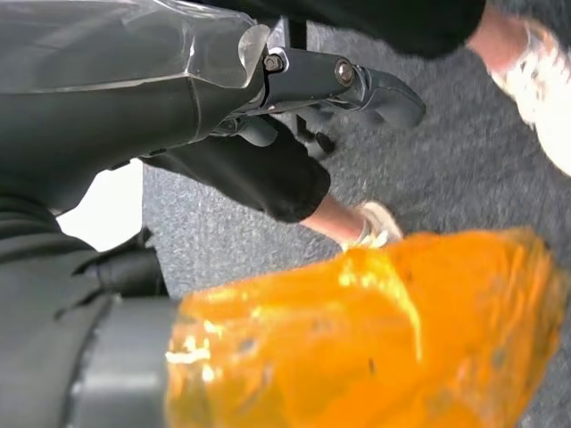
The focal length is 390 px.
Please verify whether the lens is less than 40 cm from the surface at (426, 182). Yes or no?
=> no
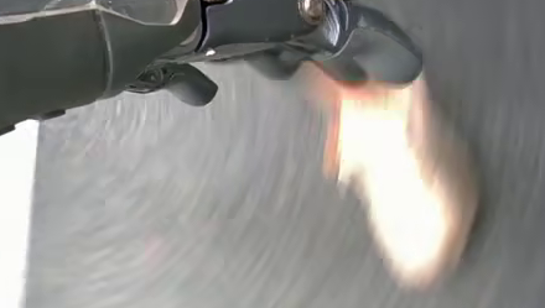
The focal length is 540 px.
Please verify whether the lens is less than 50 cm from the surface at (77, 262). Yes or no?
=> no
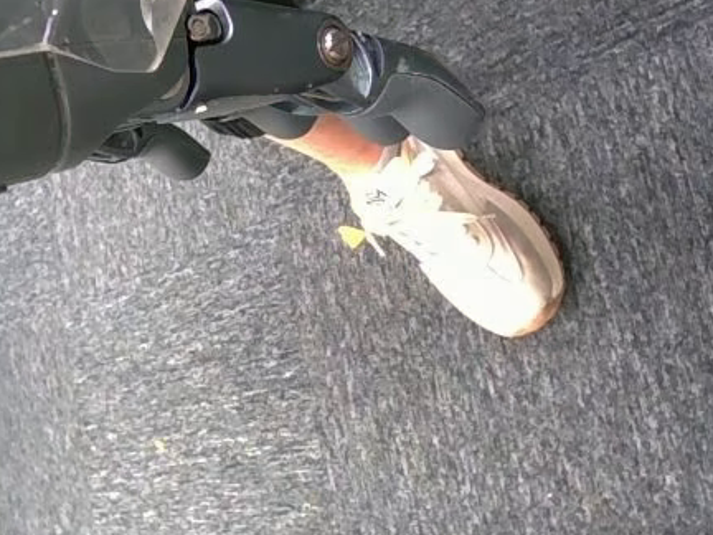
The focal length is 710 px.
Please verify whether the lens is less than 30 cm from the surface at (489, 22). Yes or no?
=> no
